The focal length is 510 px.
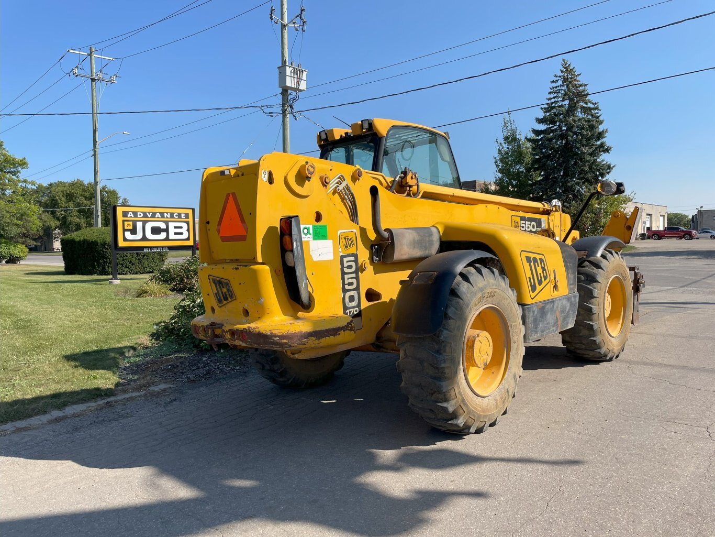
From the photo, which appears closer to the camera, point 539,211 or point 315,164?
point 315,164

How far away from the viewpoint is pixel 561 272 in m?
5.32

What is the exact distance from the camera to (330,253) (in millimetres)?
3990

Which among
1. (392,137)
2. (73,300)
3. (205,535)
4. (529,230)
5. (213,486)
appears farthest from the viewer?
(73,300)

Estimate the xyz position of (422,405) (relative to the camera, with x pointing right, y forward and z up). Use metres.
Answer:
(0.48, 3.80, -1.02)

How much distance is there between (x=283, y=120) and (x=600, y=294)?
12312mm

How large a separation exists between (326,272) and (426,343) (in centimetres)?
92

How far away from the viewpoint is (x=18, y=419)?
475 centimetres

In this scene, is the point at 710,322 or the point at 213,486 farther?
the point at 710,322

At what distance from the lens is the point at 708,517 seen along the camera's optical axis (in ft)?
9.27

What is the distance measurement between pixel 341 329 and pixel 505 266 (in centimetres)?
178

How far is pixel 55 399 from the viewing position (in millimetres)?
5234

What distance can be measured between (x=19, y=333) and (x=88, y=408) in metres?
4.33

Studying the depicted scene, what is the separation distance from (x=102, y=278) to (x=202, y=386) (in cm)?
1425

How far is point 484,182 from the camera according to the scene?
38.2 m

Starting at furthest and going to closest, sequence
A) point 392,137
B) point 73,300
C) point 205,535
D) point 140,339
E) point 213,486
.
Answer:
1. point 73,300
2. point 140,339
3. point 392,137
4. point 213,486
5. point 205,535

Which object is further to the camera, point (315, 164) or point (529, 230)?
point (529, 230)

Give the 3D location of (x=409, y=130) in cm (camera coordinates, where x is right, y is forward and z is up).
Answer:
(53, 523, 141)

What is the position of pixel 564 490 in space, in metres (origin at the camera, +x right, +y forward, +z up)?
(1.27, 3.15, -1.37)

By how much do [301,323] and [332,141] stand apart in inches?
101

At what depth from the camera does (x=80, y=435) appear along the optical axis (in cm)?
439

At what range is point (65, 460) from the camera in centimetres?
386

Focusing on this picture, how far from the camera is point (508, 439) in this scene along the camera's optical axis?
3969 millimetres
